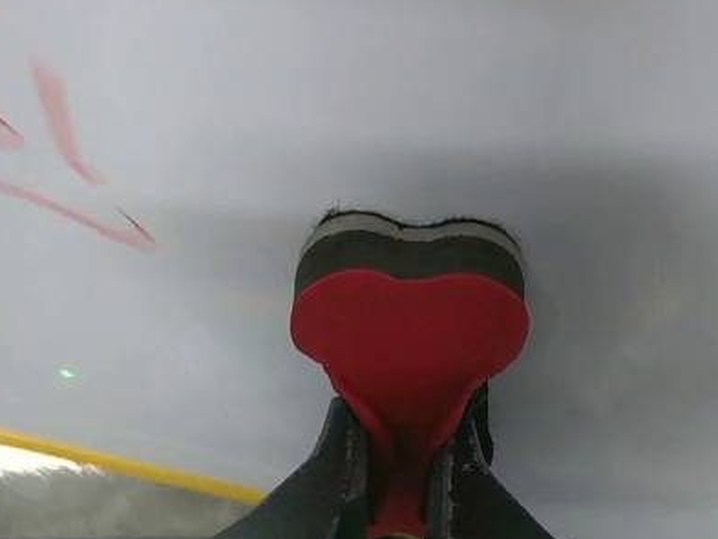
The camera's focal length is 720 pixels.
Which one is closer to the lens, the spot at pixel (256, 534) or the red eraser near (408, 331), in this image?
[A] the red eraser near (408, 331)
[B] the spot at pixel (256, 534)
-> B
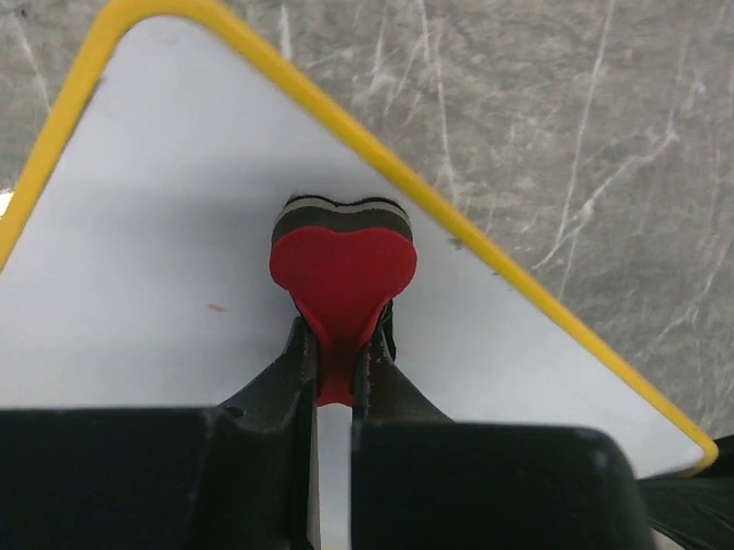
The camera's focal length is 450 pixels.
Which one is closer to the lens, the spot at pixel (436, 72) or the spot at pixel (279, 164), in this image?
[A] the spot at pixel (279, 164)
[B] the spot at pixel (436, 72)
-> A
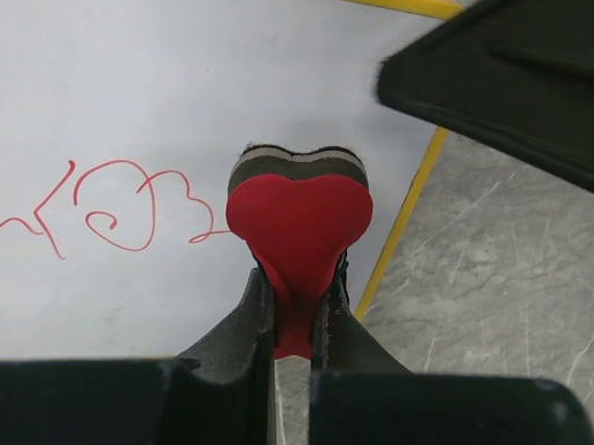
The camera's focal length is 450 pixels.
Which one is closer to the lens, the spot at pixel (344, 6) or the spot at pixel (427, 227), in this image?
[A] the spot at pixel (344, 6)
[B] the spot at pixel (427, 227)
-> A
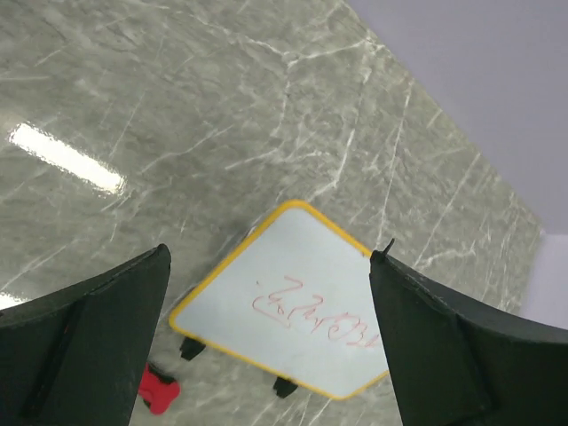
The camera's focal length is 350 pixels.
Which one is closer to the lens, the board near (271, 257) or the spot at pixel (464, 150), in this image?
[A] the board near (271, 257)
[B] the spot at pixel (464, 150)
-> A
